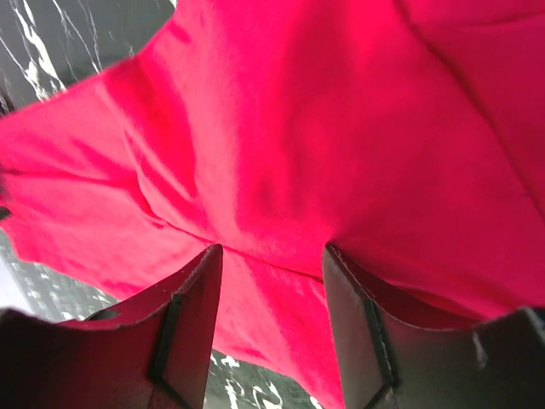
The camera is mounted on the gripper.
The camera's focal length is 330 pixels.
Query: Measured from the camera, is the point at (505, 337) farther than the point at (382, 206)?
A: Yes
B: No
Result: B
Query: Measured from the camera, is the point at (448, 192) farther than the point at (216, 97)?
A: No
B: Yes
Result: A
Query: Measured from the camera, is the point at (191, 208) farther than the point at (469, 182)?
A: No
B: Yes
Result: B
